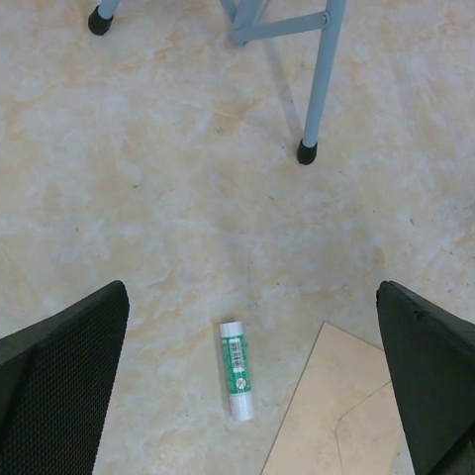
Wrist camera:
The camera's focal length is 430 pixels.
Q: Compute the distance between the fingertips and the glue stick. Use centimeters.
A: Approx. 23 cm.
Q: Please report the left/right offset of the envelope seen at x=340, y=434 from the gripper. Use centimeters.
A: 8 cm right.
Q: gripper pushed 7 cm where it points... still short of the envelope?
A: No.
